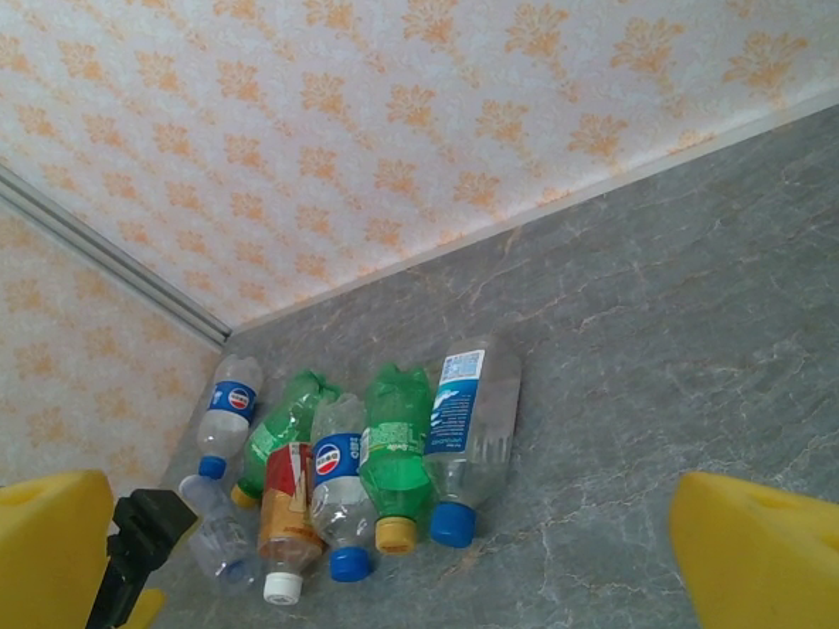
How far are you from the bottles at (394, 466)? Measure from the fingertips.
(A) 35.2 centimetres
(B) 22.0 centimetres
A
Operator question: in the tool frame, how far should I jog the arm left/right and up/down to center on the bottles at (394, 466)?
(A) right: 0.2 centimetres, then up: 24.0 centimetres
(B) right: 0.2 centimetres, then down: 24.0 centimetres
B
